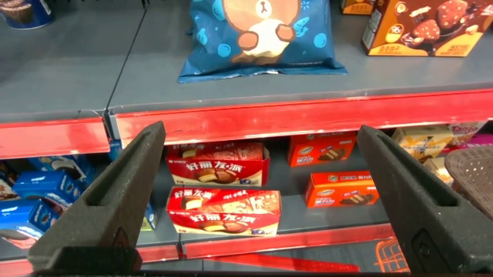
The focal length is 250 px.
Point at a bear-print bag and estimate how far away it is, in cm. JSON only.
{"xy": [259, 37], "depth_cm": 25.4}
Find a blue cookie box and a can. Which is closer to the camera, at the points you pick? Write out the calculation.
Blue cookie box: at (23, 212), depth ≈ 46.7 cm
Can: at (28, 15), depth ≈ 37.2 cm
Depths: 37.2 < 46.7
Closer: can
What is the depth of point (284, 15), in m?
0.250
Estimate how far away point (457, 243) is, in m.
0.064
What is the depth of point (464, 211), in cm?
7.3
